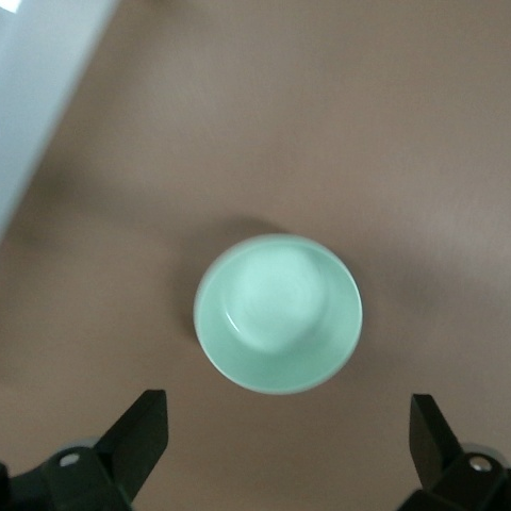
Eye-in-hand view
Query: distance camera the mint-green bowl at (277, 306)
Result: The z-distance from the camera to the mint-green bowl at (277, 306) is 0.339m.
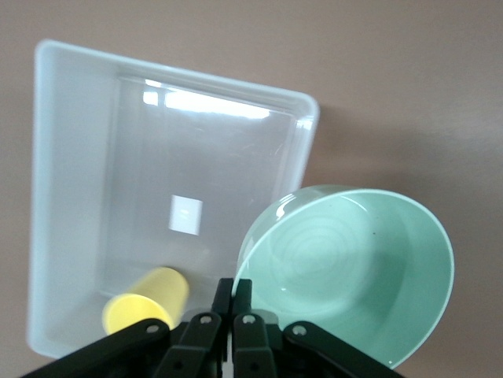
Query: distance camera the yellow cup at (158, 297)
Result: The z-distance from the camera to the yellow cup at (158, 297) is 0.324m.
